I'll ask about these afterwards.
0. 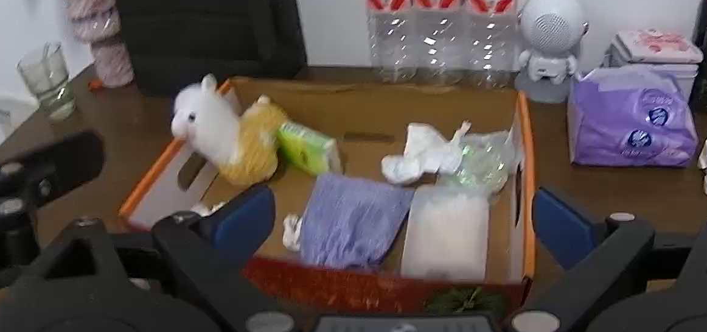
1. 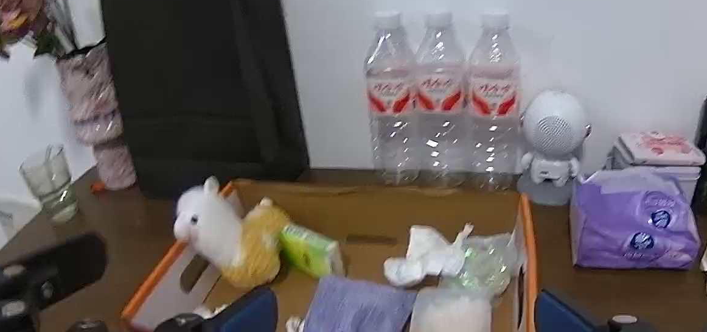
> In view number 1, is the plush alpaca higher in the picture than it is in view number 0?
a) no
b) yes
a
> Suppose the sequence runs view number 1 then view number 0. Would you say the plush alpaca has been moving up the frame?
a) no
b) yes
b
